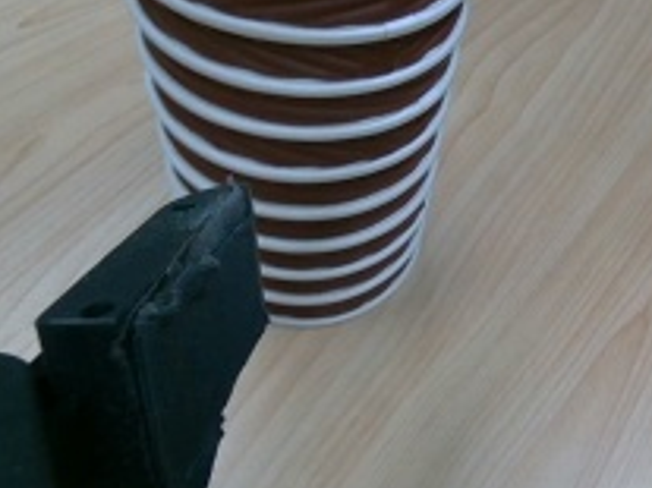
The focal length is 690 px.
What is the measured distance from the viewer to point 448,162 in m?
0.29

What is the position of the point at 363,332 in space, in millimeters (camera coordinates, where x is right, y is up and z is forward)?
(14, -31, 241)

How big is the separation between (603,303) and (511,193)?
0.06m

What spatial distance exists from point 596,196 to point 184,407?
24.1cm

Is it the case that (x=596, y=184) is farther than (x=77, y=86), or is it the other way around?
(x=77, y=86)

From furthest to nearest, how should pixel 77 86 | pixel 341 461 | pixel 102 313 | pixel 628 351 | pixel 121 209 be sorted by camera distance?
pixel 77 86 → pixel 121 209 → pixel 628 351 → pixel 341 461 → pixel 102 313

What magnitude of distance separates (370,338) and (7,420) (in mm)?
175

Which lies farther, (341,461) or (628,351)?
(628,351)

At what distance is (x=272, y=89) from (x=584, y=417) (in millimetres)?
148

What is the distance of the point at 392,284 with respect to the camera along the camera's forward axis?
245mm

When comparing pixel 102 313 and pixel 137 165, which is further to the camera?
pixel 137 165

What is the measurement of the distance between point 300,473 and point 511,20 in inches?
10.33

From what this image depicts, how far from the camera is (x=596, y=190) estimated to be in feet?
0.93

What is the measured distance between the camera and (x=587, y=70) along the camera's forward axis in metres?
0.33

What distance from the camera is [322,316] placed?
0.24 metres

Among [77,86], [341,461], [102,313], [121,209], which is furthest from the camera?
[77,86]

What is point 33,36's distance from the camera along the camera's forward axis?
13.14 inches

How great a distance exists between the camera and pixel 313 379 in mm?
230

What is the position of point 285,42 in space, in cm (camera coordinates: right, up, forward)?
(-0.8, 4.5, 15.6)

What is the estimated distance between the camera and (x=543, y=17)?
361 millimetres

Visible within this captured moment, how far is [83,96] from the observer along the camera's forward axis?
1.019 feet

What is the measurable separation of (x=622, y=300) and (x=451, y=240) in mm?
70

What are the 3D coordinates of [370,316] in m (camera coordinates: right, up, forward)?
(0.017, -0.026, 0.245)
